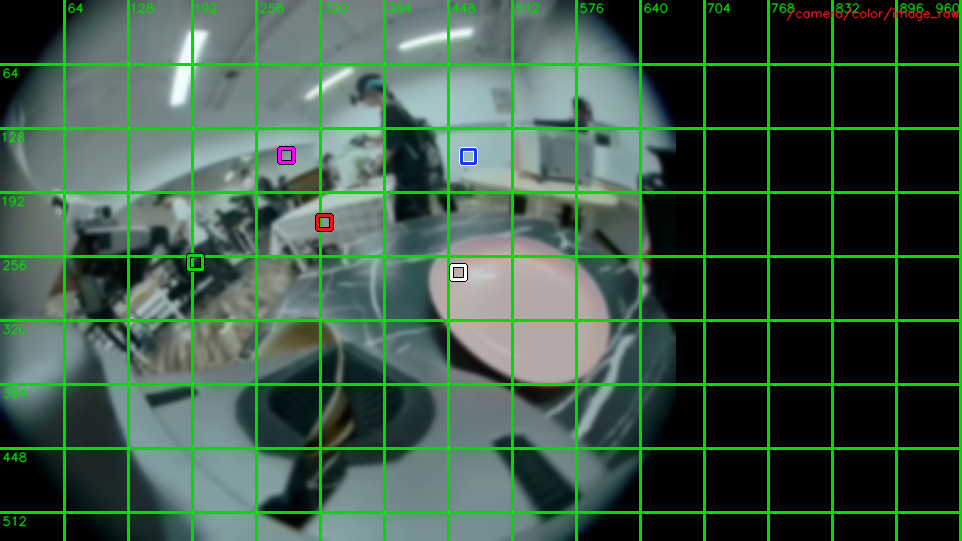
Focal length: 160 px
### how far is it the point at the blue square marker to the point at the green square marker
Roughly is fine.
About 6.2 metres.

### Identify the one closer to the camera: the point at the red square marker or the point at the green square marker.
The point at the red square marker is closer.

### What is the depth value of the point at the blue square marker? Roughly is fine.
Somewhere near 2.6 metres.

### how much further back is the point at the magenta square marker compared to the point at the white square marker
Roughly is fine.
Roughly 4.3 metres.

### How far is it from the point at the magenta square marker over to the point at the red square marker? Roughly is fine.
About 5.2 metres.

